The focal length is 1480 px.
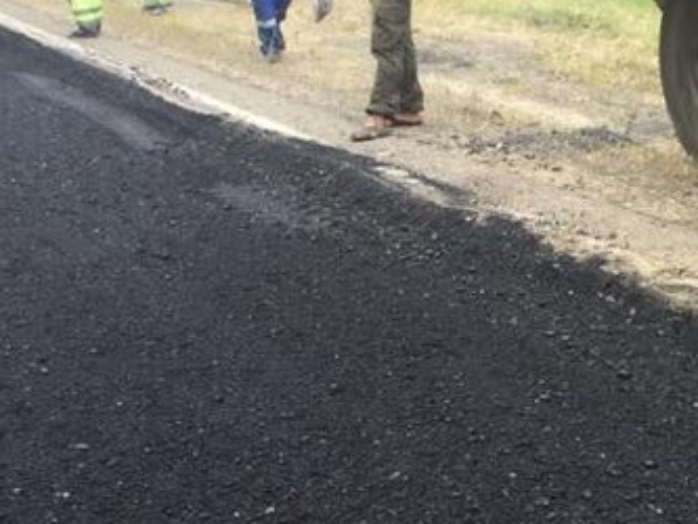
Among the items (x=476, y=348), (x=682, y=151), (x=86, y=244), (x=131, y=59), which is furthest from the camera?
(x=131, y=59)

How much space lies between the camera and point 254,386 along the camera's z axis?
4.23 metres

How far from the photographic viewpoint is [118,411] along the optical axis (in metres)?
4.12

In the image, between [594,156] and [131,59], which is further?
[131,59]

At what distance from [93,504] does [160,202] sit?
302 cm

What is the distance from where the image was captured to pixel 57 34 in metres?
12.4

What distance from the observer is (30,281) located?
540 cm

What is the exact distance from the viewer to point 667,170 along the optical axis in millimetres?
6808

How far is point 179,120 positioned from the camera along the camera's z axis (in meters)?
8.33

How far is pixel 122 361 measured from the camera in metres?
4.51

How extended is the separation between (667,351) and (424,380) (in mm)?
731

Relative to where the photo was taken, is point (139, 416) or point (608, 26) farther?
point (608, 26)

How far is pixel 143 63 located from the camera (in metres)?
10.6

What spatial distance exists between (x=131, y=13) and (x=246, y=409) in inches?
397

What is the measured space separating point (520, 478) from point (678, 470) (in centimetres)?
37

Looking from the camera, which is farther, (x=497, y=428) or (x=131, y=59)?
(x=131, y=59)

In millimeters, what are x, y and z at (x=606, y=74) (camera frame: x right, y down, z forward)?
(1651, -1201, 9363)

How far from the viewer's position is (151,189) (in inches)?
264

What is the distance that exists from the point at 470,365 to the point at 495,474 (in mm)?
759

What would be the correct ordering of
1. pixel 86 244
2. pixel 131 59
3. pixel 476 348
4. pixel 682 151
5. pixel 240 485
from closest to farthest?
pixel 240 485
pixel 476 348
pixel 86 244
pixel 682 151
pixel 131 59

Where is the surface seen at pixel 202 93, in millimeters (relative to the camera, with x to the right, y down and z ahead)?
(-905, -1052, 9313)

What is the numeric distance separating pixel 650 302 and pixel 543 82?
479 centimetres

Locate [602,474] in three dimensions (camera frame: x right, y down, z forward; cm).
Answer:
(60, 50, 350)
